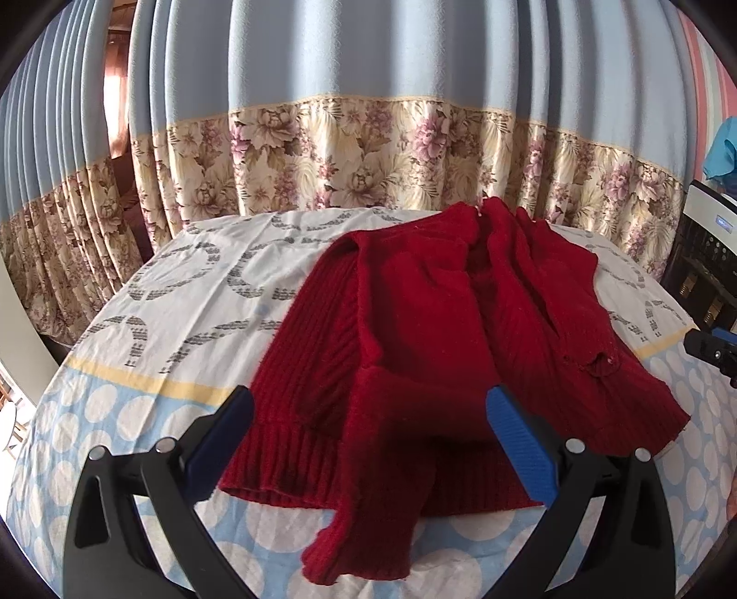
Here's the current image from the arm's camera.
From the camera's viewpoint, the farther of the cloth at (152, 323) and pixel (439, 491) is the cloth at (152, 323).
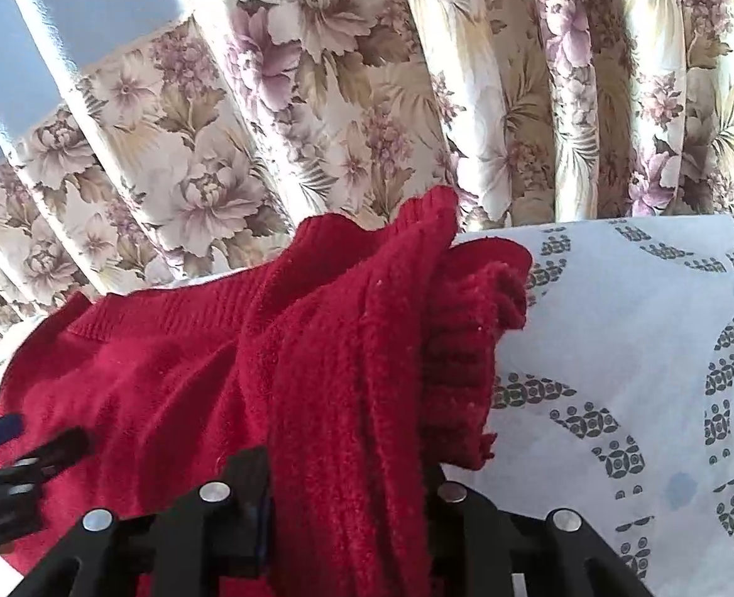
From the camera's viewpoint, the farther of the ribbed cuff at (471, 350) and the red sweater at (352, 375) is the ribbed cuff.
